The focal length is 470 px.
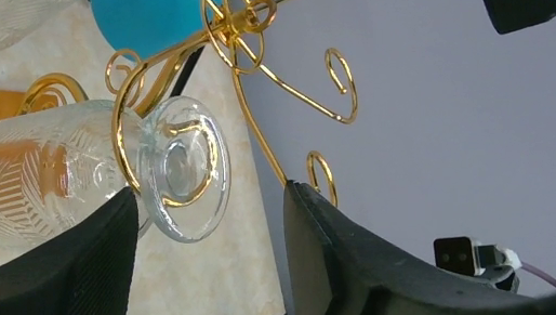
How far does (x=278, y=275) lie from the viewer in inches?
34.80

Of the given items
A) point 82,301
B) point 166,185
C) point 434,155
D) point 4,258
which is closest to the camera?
point 82,301

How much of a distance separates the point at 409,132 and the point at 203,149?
69.6 centimetres

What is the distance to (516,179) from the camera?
0.769m

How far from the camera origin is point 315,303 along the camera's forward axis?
105 mm

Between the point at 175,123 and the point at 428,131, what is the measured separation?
2.322 feet

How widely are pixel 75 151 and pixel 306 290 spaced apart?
0.110 m

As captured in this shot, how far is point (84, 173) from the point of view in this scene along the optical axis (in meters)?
0.174

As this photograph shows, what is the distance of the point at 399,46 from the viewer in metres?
0.835

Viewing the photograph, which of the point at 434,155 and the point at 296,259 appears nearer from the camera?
the point at 296,259

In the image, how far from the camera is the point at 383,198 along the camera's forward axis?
0.864m

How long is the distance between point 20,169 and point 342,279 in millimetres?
153

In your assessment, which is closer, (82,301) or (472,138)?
(82,301)

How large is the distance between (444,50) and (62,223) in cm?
74.6

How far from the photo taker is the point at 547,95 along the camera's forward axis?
0.744m

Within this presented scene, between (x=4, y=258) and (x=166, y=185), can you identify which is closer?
(x=166, y=185)

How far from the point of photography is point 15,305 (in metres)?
0.058

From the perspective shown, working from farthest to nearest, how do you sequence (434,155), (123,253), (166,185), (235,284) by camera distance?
(434,155)
(235,284)
(166,185)
(123,253)

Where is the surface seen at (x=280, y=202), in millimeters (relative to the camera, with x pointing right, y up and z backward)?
(2, -86, -911)

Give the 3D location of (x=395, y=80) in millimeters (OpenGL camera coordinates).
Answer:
(201, 135, -842)

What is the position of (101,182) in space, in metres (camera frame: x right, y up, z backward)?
(-0.068, -0.010, -0.174)

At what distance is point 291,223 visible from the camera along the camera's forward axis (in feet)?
0.433

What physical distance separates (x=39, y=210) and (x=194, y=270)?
0.513 meters
